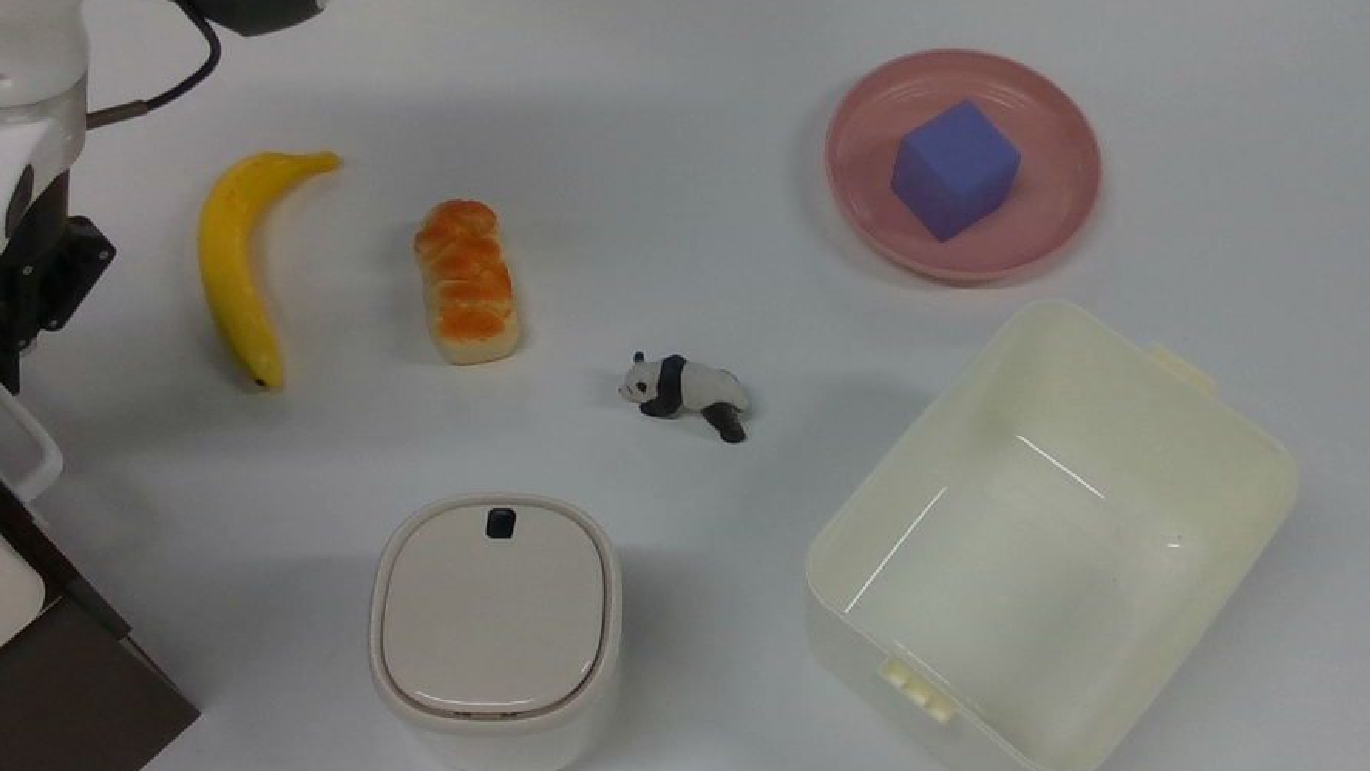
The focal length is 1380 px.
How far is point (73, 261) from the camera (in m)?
0.72
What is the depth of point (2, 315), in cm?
72.9
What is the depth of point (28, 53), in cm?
56.1
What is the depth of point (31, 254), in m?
0.65
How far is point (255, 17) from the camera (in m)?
0.62
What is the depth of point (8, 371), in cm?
74.3
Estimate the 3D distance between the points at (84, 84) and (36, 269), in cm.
12.6
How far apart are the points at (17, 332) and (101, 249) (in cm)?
6.2
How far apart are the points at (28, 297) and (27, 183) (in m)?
0.14
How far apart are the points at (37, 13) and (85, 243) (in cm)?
19.7
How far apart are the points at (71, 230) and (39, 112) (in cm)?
13.0
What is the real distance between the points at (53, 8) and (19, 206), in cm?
8.5
